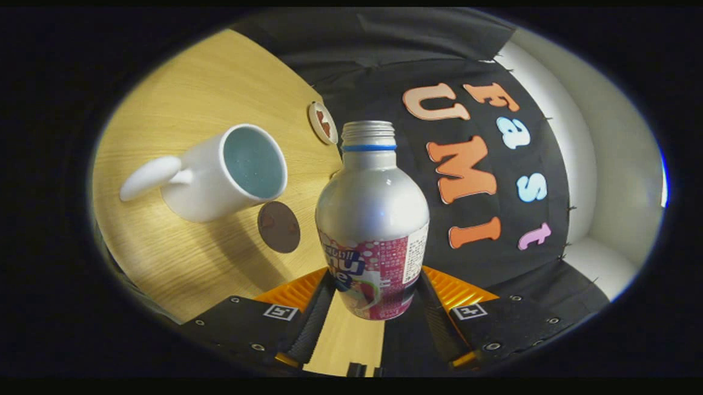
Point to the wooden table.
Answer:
[207, 89]

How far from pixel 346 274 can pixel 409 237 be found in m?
0.047

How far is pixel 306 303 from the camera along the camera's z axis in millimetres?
90

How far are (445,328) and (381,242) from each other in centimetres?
6.1

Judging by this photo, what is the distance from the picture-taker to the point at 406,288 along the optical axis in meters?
0.115

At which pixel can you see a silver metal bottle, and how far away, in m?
(372, 204), 0.092 m

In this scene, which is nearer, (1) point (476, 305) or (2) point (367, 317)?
(1) point (476, 305)

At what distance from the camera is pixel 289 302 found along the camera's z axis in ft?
0.295

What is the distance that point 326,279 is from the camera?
12.4 cm

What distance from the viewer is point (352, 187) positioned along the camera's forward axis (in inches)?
3.83

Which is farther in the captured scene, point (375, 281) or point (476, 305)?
point (375, 281)

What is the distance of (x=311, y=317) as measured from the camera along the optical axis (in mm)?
79

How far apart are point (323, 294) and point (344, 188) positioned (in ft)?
0.250

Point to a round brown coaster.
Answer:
[279, 227]

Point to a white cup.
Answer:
[223,174]

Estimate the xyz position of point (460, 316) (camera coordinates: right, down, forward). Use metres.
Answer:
(0.047, 0.062, 0.061)

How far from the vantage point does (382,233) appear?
91 millimetres

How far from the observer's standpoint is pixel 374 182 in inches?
3.77

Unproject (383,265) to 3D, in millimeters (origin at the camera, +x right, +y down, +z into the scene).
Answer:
(17, 43, 99)

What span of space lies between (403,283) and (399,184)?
72 millimetres
